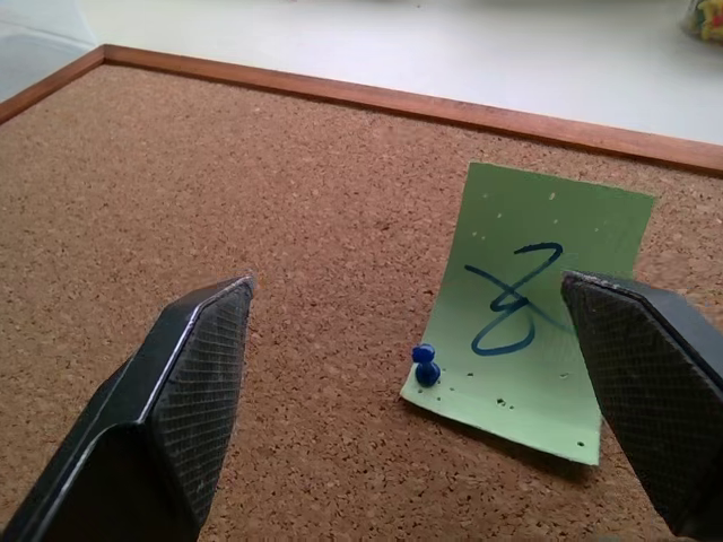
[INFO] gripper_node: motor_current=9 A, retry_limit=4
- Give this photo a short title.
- Gripper Above a Pinned Note
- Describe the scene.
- Two dark gripper fingers reach over a brown cork board with a wooden frame. A green note with a dark blue handwritten mark is held on the board by a blue pushpin. Beyond the frame is a pale surface, with part of a colorful item at the top right corner.
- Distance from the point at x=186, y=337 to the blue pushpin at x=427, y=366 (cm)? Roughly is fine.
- Roughly 7cm
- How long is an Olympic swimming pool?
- 50 meters
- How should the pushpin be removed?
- Grip it firmly by its head and pull it straight out, keeping clear of the sharp point.
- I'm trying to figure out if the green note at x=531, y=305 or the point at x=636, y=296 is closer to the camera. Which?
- The point at x=636, y=296
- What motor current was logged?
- The logged motor current was 9 A.
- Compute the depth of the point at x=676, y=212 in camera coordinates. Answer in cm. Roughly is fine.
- Roughly 16cm
